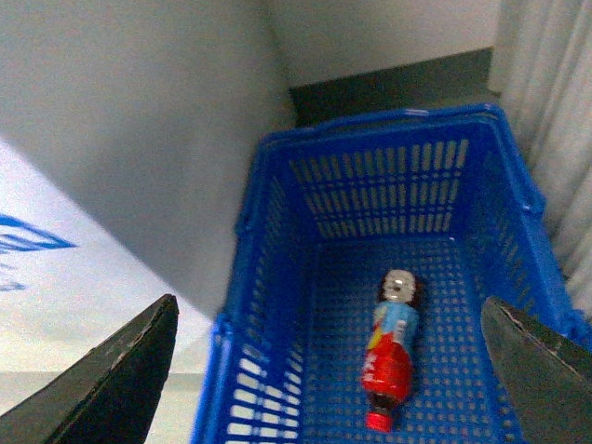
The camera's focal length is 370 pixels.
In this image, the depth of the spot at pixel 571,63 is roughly 41.2 cm.
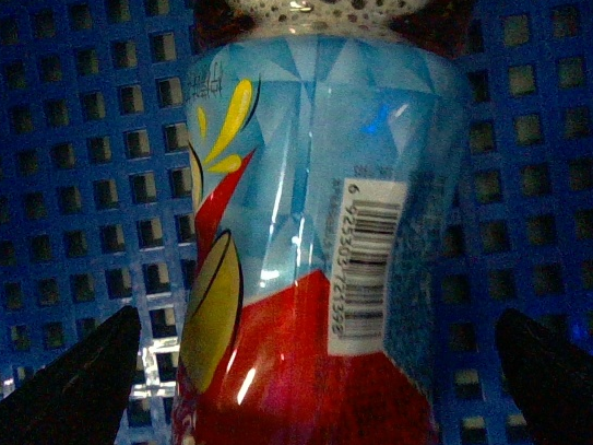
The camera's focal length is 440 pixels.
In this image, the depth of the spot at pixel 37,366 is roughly 14.5 cm.
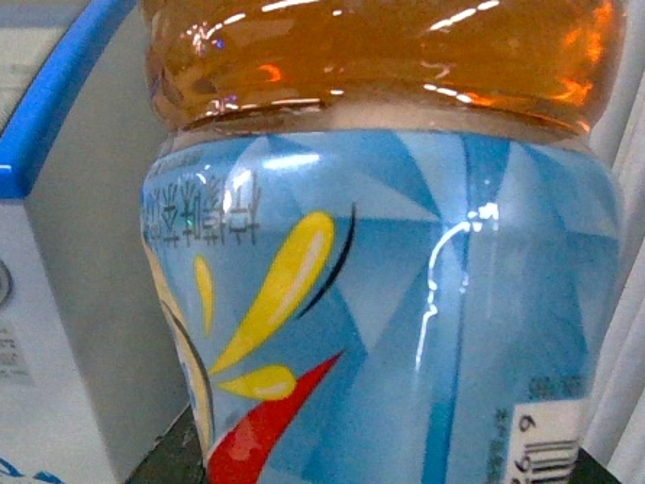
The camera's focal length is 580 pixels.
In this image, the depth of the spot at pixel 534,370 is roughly 6.2 cm.
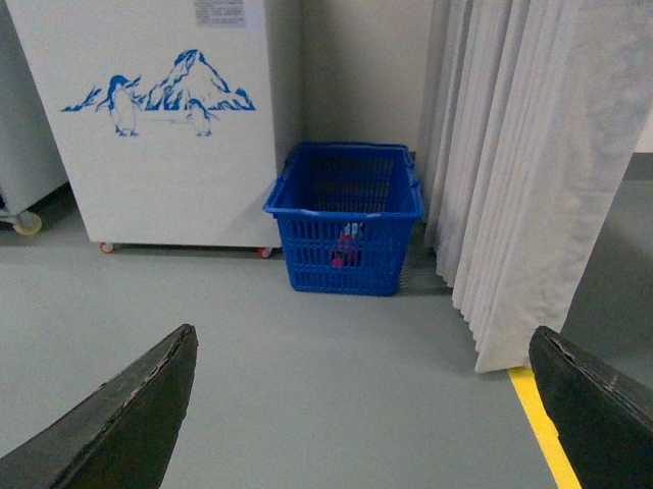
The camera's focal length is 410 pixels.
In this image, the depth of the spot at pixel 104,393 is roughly 7.5 cm.
